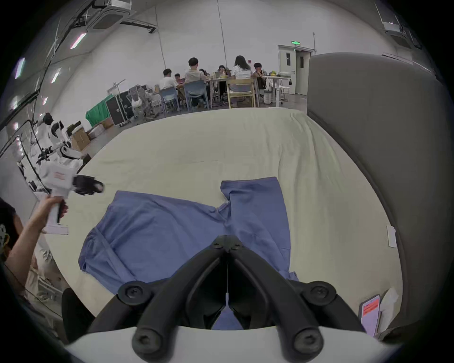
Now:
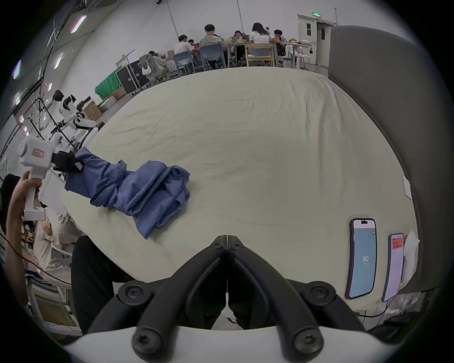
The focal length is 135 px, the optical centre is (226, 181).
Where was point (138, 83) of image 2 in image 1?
[126, 114]
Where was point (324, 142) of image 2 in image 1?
[295, 216]
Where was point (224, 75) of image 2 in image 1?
[199, 122]
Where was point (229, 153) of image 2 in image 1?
[190, 240]
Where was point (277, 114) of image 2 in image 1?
[245, 182]
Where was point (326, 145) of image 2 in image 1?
[297, 220]
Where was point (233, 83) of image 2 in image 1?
[206, 134]
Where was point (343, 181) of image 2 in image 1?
[311, 263]
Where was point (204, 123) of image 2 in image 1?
[170, 194]
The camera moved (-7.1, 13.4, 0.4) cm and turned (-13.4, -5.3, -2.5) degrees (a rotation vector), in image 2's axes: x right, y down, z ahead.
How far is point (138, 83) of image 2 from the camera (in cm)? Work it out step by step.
Same point in image 1: (126, 114)
Lens distortion: too large to triangulate
Estimated depth ≈ 339.5 cm
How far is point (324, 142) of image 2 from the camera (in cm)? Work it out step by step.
Same point in image 1: (295, 216)
Lens distortion: too large to triangulate
Estimated depth ≈ 30.3 cm
